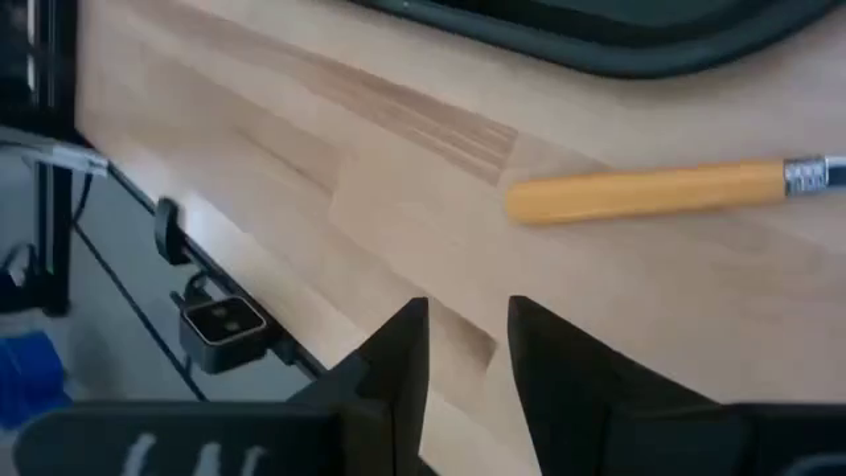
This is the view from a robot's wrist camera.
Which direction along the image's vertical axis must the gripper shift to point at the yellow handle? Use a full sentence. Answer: Seen from the hand camera, aiming at the yellow handle calls for a shift up.
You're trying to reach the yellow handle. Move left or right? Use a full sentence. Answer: Measured against the claw, the yellow handle lies right.
